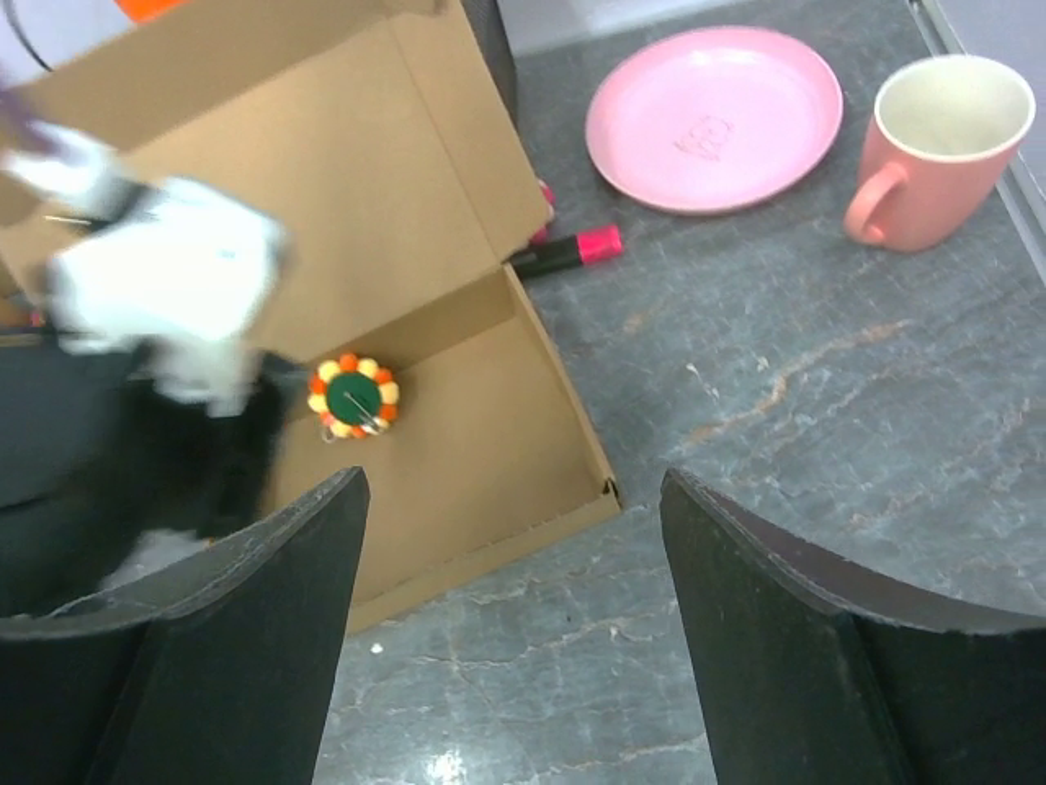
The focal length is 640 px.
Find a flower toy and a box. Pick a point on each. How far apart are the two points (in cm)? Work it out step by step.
Flower toy: pixel (353, 393), depth ≈ 47.1 cm
Box: pixel (350, 118), depth ≈ 43.6 cm
Difference in the image plane ≈ 18.8 cm
Depth difference = 47.1 - 43.6 = 3.5 cm
Straight-line distance = √(difference in the image plane² + depth difference²) = √(18.8² + 3.5²) = 19.1 cm
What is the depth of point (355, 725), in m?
0.404
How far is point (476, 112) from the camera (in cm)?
41.6
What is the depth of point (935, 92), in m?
0.387
